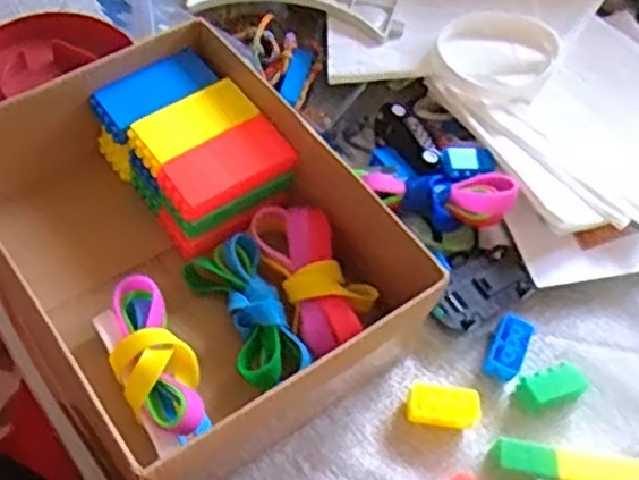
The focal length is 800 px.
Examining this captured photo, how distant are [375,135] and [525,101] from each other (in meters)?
0.09

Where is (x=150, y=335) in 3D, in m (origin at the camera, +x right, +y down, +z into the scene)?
(-0.082, 0.045, 0.372)

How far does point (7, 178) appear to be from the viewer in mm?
430

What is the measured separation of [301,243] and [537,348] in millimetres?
141

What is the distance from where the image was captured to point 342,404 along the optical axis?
1.370ft

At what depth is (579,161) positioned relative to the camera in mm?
488

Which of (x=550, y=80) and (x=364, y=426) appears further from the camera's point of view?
(x=550, y=80)

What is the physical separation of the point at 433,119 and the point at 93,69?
20.9 cm

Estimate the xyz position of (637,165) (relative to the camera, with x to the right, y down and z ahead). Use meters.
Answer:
(0.178, -0.043, 0.502)

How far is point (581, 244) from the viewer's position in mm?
476

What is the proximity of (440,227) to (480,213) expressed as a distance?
0.02m

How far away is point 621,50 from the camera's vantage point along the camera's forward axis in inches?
20.71

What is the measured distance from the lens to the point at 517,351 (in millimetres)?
436

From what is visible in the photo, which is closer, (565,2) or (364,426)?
(364,426)

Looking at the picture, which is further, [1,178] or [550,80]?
[550,80]

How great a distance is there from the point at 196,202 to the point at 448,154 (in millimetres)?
152

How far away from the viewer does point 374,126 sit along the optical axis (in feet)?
1.73

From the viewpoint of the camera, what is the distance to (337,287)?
1.344 feet

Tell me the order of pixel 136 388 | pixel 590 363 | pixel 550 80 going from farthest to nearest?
1. pixel 550 80
2. pixel 590 363
3. pixel 136 388

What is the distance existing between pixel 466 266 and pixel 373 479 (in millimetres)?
132

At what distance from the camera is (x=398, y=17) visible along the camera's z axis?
0.53 m

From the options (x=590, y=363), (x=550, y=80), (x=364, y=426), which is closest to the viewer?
(x=364, y=426)

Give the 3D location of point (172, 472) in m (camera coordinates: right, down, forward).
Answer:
(-0.060, 0.094, 0.315)
